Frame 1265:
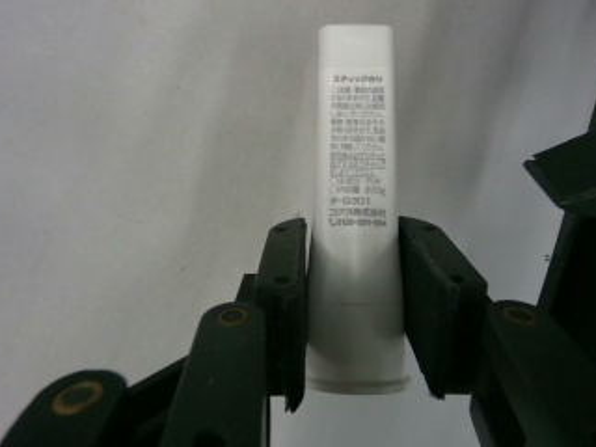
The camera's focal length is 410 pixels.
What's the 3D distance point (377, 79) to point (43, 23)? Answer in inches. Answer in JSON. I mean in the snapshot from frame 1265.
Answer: {"estimate_in": 5}
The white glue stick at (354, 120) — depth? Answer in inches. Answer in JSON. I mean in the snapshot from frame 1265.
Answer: {"estimate_in": 3}
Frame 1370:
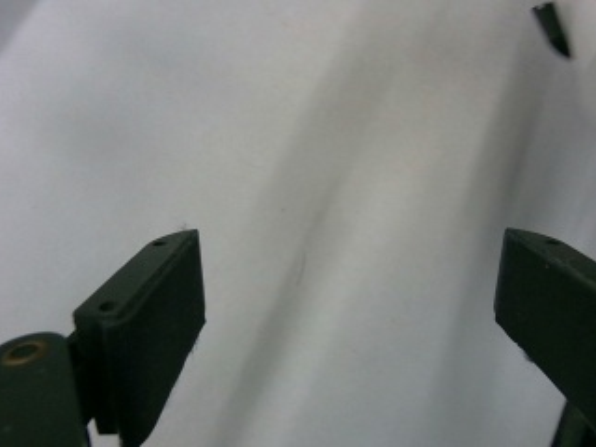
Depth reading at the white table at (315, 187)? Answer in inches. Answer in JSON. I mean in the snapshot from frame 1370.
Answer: {"estimate_in": 7}
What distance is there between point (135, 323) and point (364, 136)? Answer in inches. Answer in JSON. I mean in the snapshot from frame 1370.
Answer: {"estimate_in": 6}
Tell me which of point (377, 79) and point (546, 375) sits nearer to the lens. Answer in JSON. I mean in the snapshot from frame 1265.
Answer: {"estimate": "point (546, 375)"}
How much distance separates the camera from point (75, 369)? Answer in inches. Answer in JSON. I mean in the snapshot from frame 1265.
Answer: {"estimate_in": 6}
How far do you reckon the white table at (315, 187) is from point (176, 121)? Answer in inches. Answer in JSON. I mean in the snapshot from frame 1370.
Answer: {"estimate_in": 3}
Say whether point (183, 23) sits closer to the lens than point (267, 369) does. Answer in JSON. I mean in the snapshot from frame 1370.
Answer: {"estimate": false}
